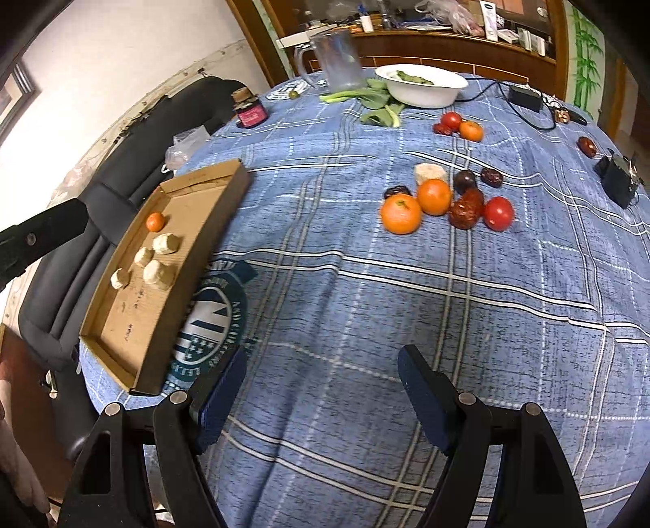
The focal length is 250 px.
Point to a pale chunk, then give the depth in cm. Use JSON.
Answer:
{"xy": [430, 172], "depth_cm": 20.4}

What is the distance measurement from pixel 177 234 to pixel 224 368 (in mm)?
293

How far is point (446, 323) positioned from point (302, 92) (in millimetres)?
581

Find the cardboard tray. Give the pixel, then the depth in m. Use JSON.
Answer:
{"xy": [134, 325], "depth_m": 0.247}

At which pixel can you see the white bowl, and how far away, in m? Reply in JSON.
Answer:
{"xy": [423, 87], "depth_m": 0.250}

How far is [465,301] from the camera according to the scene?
16.1 centimetres

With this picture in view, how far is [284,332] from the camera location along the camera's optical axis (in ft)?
0.631

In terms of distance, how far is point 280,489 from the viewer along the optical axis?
128mm

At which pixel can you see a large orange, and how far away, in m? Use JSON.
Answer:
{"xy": [401, 213], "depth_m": 0.186}

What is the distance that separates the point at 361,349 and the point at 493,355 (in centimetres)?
9.6

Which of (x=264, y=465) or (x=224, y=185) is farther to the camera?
(x=224, y=185)

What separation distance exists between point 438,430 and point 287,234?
21.2 cm

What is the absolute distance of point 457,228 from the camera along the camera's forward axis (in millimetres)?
189

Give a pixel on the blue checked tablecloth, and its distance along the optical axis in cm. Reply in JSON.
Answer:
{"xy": [366, 305], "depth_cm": 18.5}

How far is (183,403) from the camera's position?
6.5 centimetres

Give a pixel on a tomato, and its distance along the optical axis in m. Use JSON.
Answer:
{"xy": [499, 213], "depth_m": 0.162}

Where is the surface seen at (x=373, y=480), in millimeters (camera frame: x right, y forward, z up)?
(34, 120, -129)

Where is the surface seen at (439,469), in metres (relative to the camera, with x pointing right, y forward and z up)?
(0.075, 0.110, -0.119)

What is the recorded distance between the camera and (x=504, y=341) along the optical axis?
5.40 inches

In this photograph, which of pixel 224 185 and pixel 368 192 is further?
pixel 224 185

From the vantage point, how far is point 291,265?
22.3 centimetres

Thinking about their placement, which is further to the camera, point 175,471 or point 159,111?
point 159,111

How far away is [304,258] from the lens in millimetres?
223
